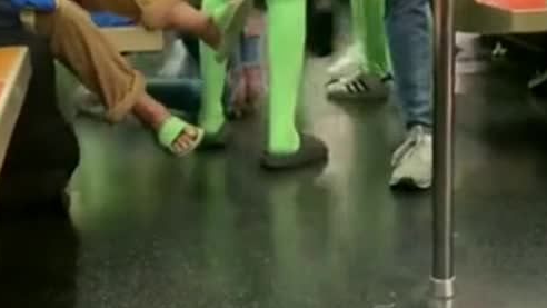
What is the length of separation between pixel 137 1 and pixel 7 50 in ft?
2.44

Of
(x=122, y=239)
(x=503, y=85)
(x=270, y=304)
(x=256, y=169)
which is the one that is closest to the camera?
(x=270, y=304)

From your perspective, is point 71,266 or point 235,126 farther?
point 235,126

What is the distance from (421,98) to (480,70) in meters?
1.29

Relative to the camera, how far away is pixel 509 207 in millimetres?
2332

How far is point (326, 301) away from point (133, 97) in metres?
0.72

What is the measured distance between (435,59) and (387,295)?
375 mm

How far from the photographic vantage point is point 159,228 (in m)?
2.28

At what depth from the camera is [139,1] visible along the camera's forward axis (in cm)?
253

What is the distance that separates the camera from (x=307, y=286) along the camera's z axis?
1.94 metres

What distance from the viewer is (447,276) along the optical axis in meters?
1.86

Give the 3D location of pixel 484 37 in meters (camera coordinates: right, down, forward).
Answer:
(0.72, -0.40, 4.19)

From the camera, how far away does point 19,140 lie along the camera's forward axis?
7.36 feet

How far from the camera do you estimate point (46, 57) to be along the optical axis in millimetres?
2163

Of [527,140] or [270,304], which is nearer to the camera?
[270,304]

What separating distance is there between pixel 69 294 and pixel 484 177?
3.29 feet

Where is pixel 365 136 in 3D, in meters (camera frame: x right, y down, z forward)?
(0.22, -0.04, 3.00)

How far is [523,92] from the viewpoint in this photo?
3.51m

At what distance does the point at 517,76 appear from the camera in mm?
3749

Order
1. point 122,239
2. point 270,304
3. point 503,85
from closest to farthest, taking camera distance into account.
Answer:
1. point 270,304
2. point 122,239
3. point 503,85

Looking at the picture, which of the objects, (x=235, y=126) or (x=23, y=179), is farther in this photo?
(x=235, y=126)

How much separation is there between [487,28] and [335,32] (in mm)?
1812

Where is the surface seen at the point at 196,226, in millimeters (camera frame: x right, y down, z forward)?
(-144, 135, 2289)
